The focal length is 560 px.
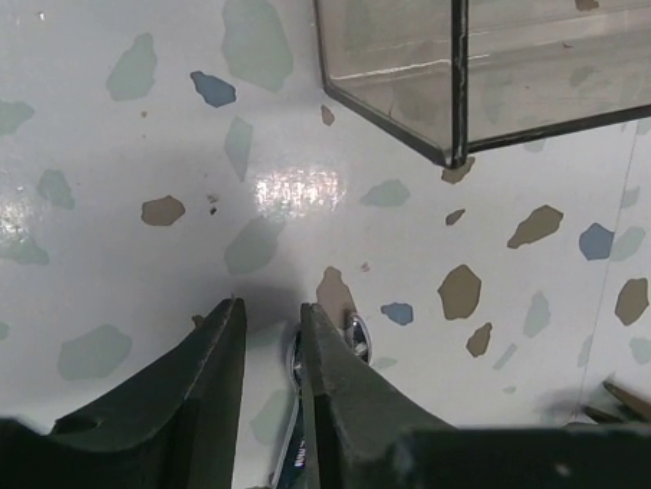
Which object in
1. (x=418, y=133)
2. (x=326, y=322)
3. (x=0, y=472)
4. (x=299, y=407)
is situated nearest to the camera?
(x=0, y=472)

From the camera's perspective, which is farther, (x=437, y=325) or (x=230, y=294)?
(x=437, y=325)

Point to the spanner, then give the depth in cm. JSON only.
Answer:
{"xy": [291, 478], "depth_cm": 17.9}

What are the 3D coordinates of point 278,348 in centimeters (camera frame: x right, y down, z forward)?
(-1.4, 3.0, 16.1)

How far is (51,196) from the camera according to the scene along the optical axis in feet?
0.410

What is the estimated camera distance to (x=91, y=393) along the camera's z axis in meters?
0.148

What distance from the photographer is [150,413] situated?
7.7 cm

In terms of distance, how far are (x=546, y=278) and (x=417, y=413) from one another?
0.118 meters

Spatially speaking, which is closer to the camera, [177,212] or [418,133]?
[418,133]

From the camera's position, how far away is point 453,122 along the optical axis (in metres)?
0.073

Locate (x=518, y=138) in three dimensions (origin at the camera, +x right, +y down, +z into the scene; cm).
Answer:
(2.9, -1.6, 8.5)

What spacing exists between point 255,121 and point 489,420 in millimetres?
136

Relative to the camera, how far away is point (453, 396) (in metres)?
0.191

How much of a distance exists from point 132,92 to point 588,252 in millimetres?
147

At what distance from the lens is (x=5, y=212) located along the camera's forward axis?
123mm

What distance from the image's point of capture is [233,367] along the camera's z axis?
4.98 inches

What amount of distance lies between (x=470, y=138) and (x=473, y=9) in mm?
71

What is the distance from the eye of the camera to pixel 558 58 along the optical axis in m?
0.148
